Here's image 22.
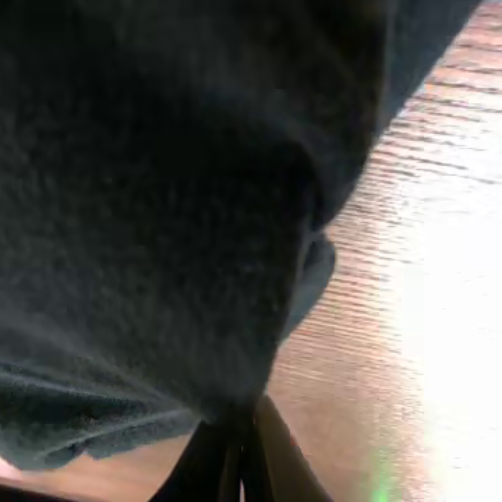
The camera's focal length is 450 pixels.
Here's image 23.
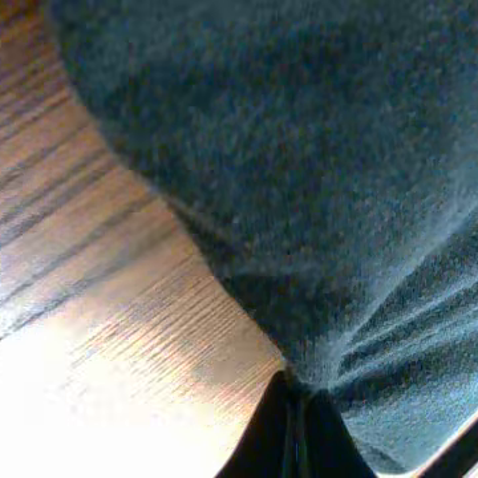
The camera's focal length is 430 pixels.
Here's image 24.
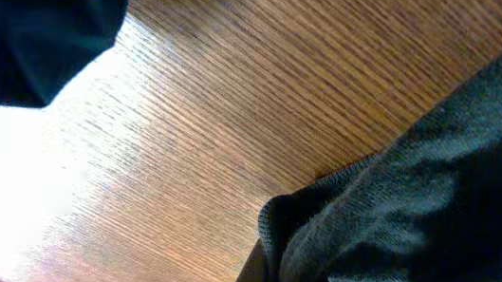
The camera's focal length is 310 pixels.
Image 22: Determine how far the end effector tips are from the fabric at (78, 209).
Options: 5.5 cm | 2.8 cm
5.5 cm
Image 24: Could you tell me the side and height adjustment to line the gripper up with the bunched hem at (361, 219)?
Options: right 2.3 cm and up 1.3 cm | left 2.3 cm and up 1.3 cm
right 2.3 cm and up 1.3 cm
